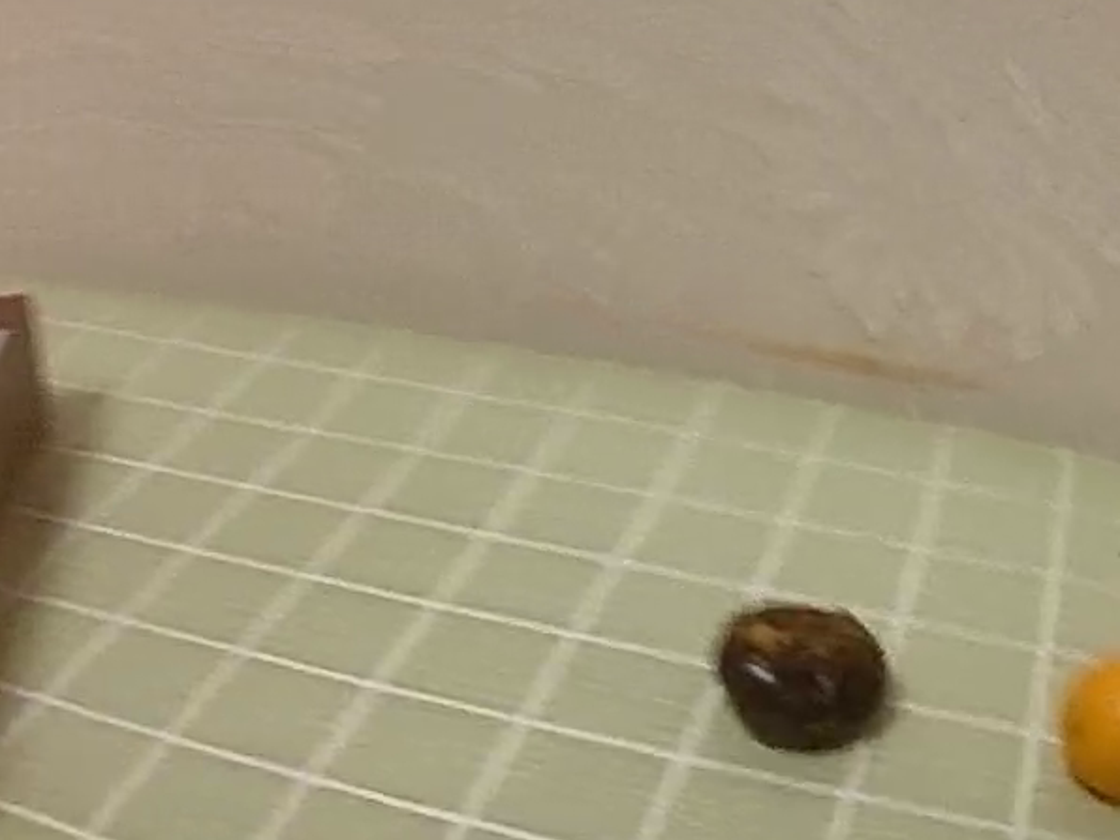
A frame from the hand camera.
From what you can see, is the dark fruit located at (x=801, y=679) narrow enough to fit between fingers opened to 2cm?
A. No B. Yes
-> A.
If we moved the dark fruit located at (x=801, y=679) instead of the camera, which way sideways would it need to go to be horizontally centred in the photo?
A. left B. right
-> A.
